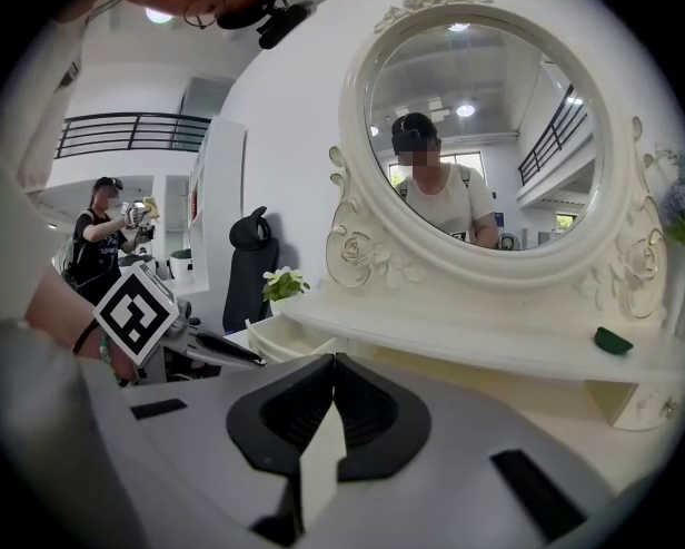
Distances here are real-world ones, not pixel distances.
- point (467, 372) to point (192, 258) dist: 81.9 in
- point (469, 309) → point (370, 157) length: 12.3 in
- point (467, 372) depth: 7.4 in
- camera-to-point (264, 342) distance: 8.1 in
- depth of point (334, 237): 14.1 in
